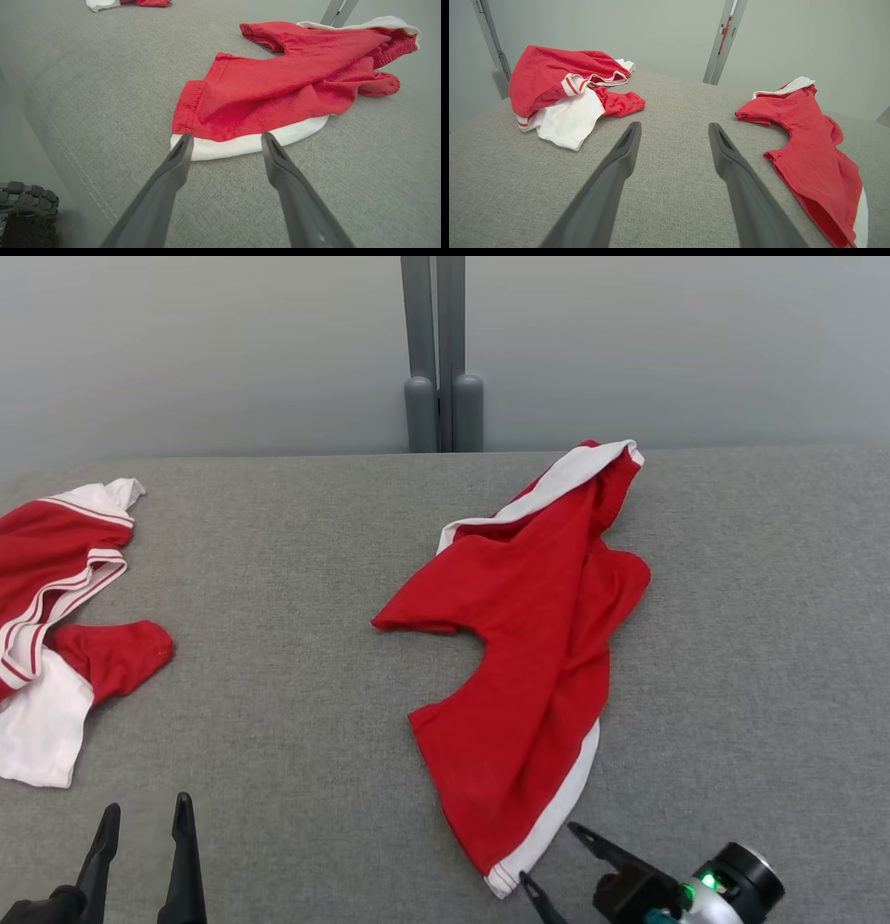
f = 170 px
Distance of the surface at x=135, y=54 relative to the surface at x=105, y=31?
Approximately 9.5 centimetres.
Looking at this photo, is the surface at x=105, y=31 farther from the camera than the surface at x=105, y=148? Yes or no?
Yes.
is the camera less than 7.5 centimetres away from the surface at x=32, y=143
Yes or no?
No.
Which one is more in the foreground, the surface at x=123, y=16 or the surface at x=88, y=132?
The surface at x=88, y=132.
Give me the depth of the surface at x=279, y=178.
Approximately 8.1 centimetres.
